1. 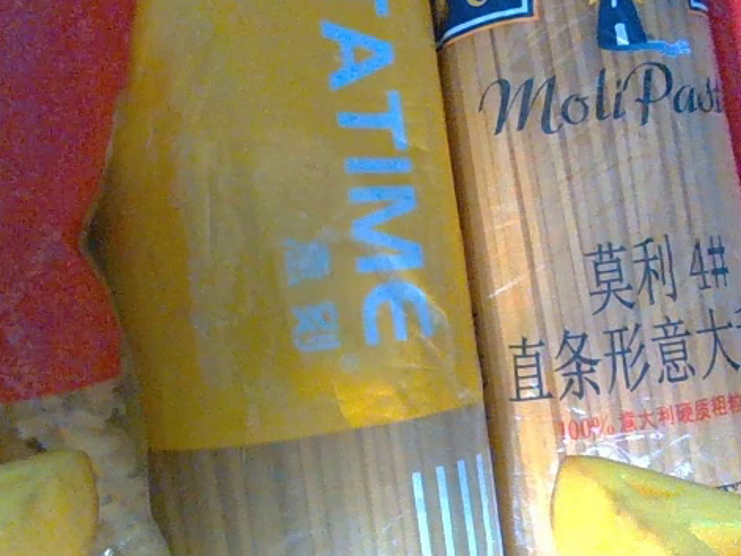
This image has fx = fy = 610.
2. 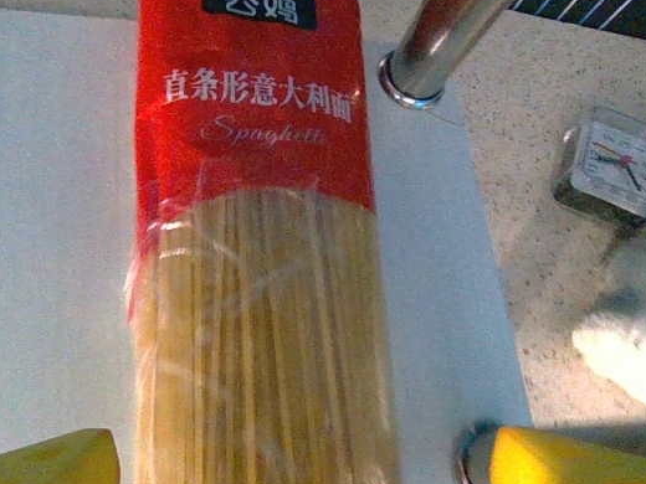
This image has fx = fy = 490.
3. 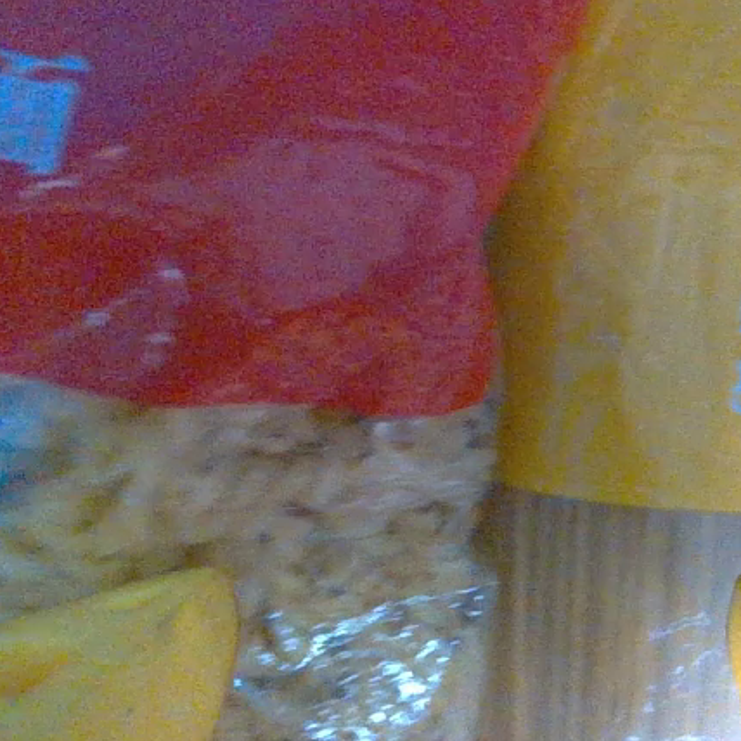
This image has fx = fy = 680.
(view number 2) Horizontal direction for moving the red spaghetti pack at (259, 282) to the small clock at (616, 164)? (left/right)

right

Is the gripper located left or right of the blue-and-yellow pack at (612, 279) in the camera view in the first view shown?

left

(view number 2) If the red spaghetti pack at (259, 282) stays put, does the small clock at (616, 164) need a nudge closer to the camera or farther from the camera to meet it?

closer

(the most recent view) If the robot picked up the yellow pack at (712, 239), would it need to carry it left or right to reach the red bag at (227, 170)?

left

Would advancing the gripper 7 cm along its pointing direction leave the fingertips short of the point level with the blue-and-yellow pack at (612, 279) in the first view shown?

No

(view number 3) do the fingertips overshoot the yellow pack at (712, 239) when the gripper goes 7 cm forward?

Yes

